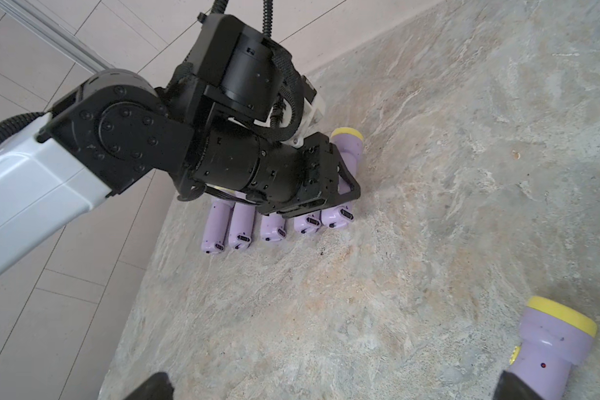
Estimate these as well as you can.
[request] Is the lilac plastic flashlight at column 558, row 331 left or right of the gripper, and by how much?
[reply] Should be 16.6 cm to the right.
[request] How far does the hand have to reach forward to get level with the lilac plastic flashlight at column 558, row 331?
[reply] About 11.1 cm.
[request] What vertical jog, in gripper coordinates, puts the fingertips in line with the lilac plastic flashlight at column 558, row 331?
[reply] You'd move 9.7 cm down.
